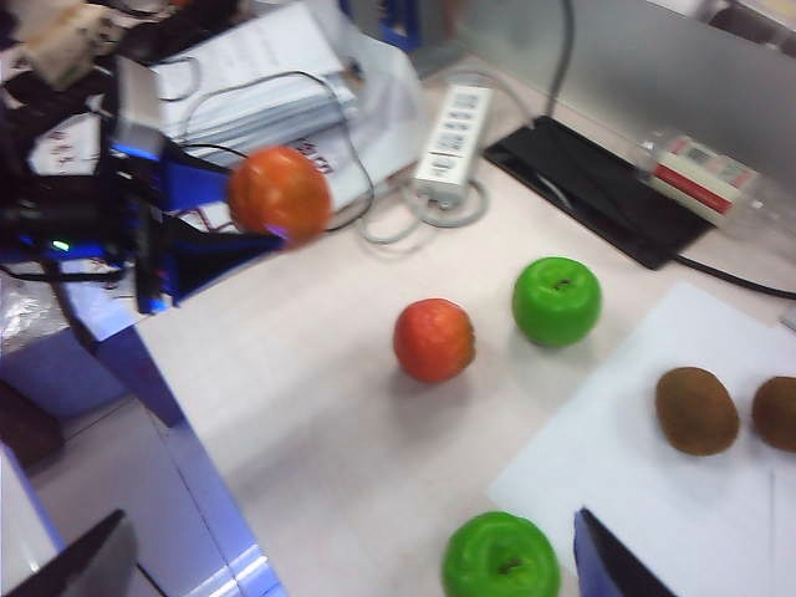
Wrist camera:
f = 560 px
The kiwi near (698, 413) lies to the gripper's right.
The gap from the gripper tips to the apple near (556, 301) is around 16.4 inches.
Moving straight along its axis, the tool tip reaches the level of the kiwi near (698, 413) after 10.5 inches.
